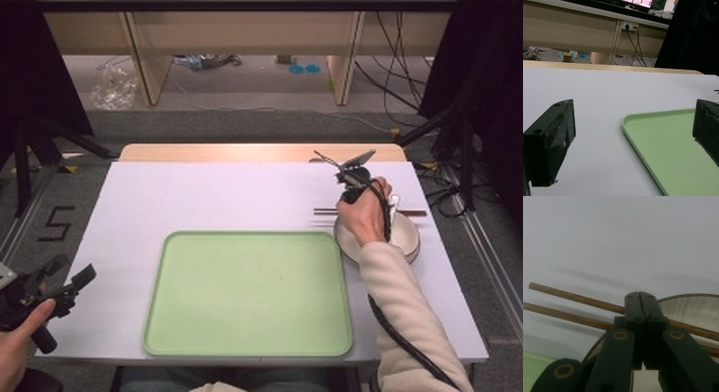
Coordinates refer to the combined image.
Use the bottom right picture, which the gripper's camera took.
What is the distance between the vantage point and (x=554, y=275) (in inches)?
5.95

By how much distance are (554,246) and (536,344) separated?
0.08 meters

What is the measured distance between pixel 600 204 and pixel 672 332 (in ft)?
0.45

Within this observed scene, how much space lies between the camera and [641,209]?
0.16 meters

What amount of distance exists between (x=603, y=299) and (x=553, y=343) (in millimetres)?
54

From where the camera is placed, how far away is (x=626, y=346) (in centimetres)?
6.3

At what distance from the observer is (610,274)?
0.15m

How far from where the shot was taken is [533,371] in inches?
5.56

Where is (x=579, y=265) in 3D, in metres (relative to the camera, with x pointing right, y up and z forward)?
(-0.035, 0.024, 0.153)

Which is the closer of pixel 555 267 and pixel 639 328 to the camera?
pixel 639 328

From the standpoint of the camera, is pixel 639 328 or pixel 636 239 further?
pixel 636 239

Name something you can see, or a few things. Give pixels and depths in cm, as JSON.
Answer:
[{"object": "chopsticks", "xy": [572, 317], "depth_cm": 14.8}]

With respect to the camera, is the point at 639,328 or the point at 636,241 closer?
the point at 639,328

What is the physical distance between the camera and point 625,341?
0.07 m

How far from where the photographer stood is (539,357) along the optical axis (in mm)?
143

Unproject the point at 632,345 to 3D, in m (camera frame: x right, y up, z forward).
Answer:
(0.004, -0.018, 0.064)

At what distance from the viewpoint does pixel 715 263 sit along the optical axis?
0.15 metres

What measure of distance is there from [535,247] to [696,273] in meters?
0.14
